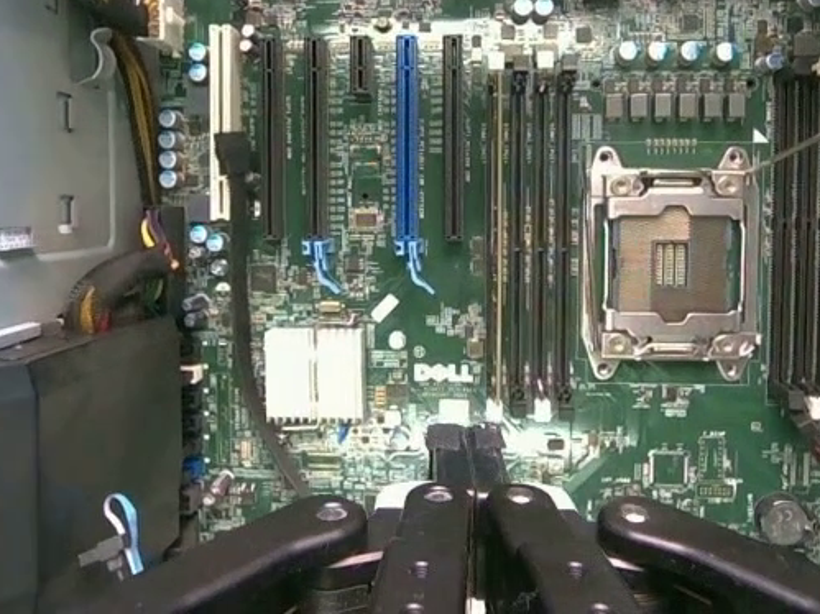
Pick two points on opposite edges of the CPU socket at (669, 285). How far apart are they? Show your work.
Physical size ≈ 8.3 cm
Edge pixels: (669, 359), (671, 169)
Size in the image = √((671 - 669)² + (359 - 169)²) = 190 px
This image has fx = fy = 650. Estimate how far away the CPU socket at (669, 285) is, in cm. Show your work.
Depth = focal length · physical size / size in the image = 650 · 8.3 / 190 = 28.4 cm
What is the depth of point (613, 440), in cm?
29.0
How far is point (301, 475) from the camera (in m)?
0.299
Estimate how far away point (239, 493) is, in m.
0.302
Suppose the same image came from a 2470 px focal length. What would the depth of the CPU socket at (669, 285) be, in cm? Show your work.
Depth = focal length · physical size / size in the image = 2470 · 8.3 / 190 = 107.9 cm
